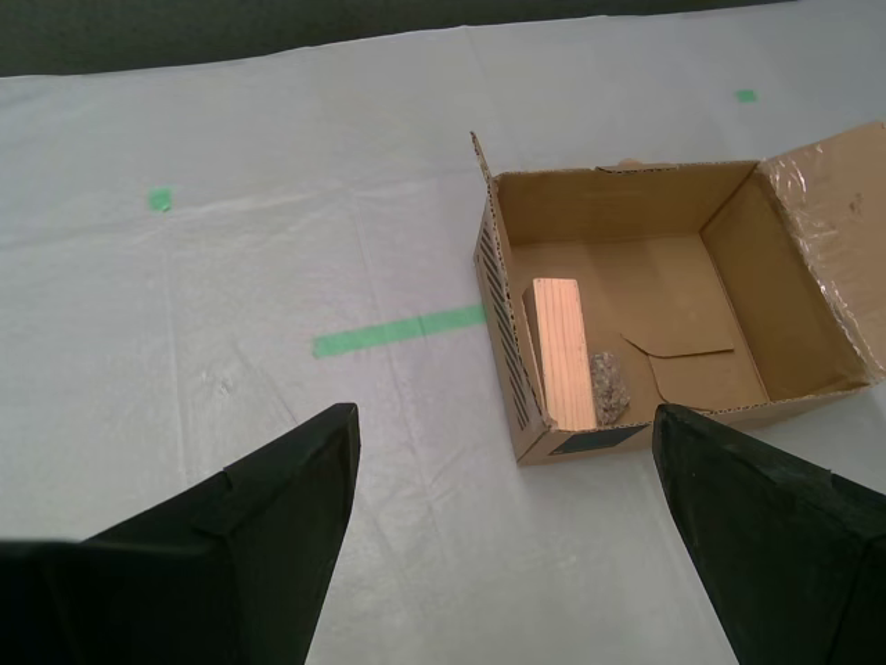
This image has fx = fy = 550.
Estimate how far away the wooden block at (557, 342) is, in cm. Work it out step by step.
True span ≈ 11.7 cm
Edge pixels: (548, 278), (571, 430)
Apparent span = √((571 - 548)² + (430 - 278)²) = 154 px
Distance from the camera = focal length · true span / apparent span = 550 · 11.7 / 154 = 41.8 cm
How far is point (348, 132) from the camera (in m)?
0.553
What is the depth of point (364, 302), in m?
0.476
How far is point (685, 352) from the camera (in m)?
0.480
